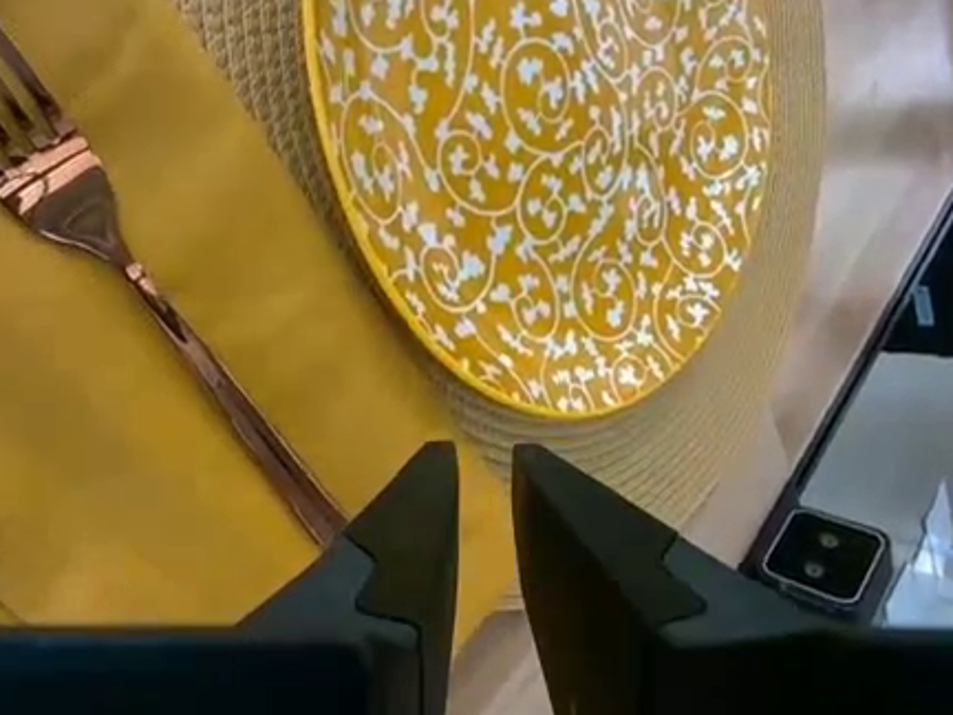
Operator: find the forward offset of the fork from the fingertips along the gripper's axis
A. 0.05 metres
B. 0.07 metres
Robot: A. 0.05 metres
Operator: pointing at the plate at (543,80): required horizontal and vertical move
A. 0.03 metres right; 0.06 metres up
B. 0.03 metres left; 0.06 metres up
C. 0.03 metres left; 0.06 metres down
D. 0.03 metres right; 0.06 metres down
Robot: A. 0.03 metres right; 0.06 metres up
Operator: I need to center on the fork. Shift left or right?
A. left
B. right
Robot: A. left
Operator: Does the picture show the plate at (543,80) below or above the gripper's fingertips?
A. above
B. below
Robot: A. above
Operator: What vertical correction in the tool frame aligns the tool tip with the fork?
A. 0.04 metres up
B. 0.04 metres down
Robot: A. 0.04 metres up
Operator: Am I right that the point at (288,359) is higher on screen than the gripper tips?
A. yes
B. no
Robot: A. yes
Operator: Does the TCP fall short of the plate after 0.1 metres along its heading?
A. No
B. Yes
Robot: B. Yes
